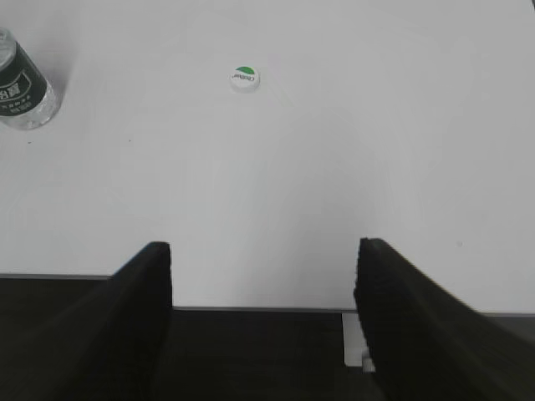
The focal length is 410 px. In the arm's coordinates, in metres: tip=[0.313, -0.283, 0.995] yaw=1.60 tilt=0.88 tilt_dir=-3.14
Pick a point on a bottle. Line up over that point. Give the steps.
Bottle: pixel (28, 99)
Spot straight below the gripper: (250, 370)
Gap right in the picture ≈ -0.208 m
Gap up in the picture ≈ 0.213 m
Picture right, in the arm's axes = (cos(yaw), sin(yaw)) = (cos(1.60), sin(1.60)) = (-0.029, 1.000)
Picture up, in the arm's axes = (-sin(yaw), cos(yaw)) = (-1.000, -0.029)
Move = gap right × picture right + gap up × picture up = -0.208 × (-0.029, 1.000) + 0.213 × (-1.000, -0.029) = (-0.207, -0.214) m
Goal = tip + move = (0.313, -0.283) + (-0.207, -0.214) = (0.106, -0.497) m
Length of the move = √((-0.207)² + (-0.214)²) = 0.298 m
Lined up already (within 0.02 m)? 0.298 ≥ 0.02, so no
